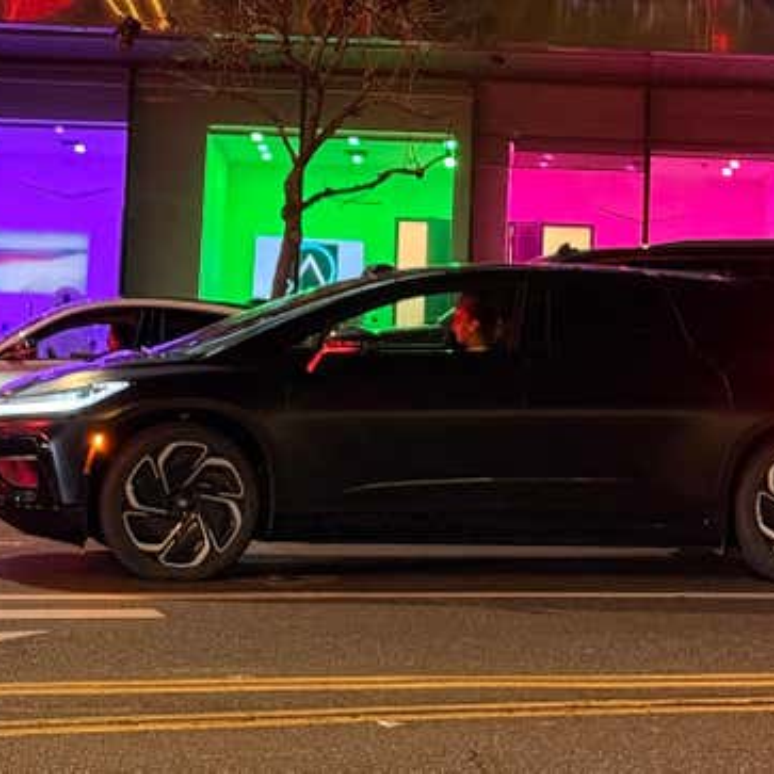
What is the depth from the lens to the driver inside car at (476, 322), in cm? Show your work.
Opposite edges: (476, 293), (476, 351)
Real size across the view ≈ 30.4 cm
Size in pixels = 351 − 293 = 58 px
Focal length ≈ 1360 px
Distance = focal length × real size ÷ size in pixels = 1360 × 30.4 ÷ 58 = 712.8 cm
